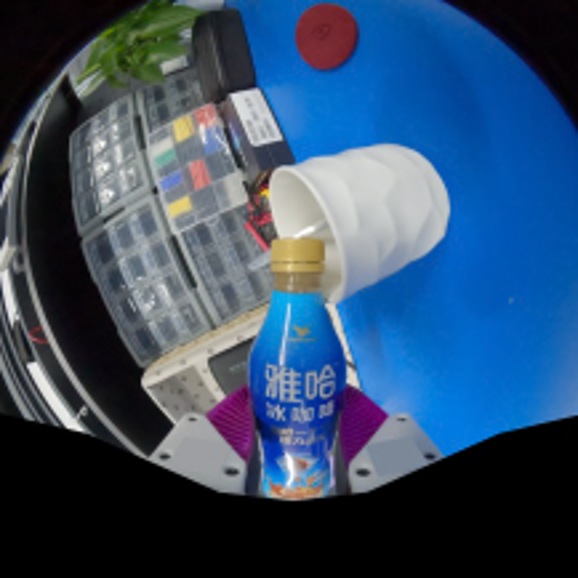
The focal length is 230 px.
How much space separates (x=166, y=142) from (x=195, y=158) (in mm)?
64

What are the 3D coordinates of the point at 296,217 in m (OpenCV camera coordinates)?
(0.005, -0.049, 0.154)

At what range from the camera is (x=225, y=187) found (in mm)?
298

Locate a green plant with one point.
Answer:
(134, 46)

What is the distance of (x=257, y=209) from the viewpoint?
0.331 meters

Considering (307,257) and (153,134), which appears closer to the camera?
(307,257)

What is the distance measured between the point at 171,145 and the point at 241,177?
0.130 meters

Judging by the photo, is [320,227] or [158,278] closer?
[320,227]

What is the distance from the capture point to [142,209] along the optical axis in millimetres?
309

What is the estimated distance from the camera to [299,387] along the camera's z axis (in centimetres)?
9.4

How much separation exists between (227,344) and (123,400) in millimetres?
260

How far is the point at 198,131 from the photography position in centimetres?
26.8

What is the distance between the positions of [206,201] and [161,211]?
9.2cm

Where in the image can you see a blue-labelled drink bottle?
(294, 379)

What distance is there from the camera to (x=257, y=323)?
0.332 m

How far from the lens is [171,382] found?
0.352 meters

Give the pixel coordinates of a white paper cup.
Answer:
(368,209)

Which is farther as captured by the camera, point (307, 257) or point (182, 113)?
point (182, 113)

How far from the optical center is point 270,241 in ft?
1.144

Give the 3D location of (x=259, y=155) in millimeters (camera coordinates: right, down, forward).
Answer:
(-36, -159, 244)
